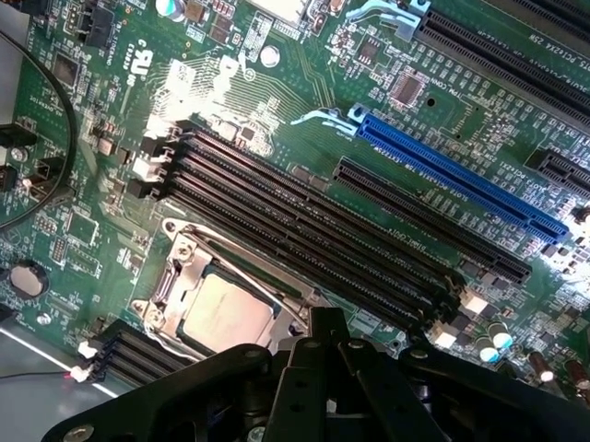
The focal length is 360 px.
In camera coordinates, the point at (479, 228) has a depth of 153 millimetres.
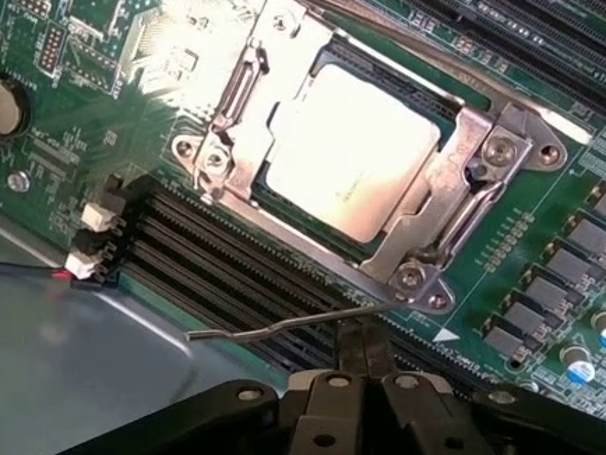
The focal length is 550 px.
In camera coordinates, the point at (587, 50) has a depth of 135 millimetres.
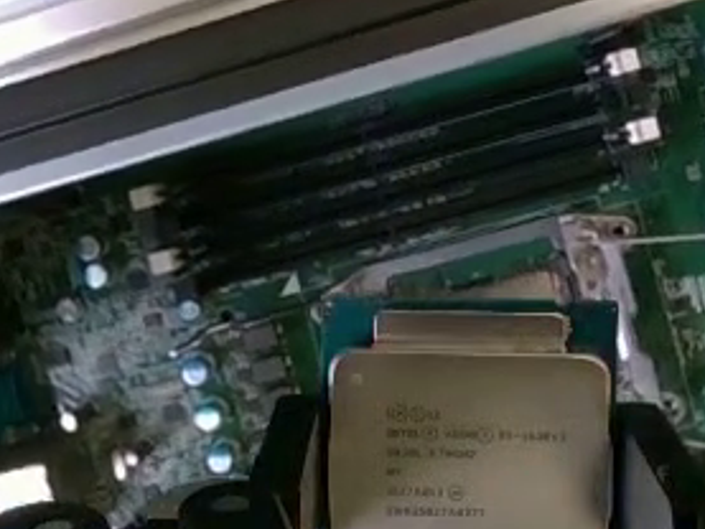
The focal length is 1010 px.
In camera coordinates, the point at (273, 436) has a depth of 133 millimetres.
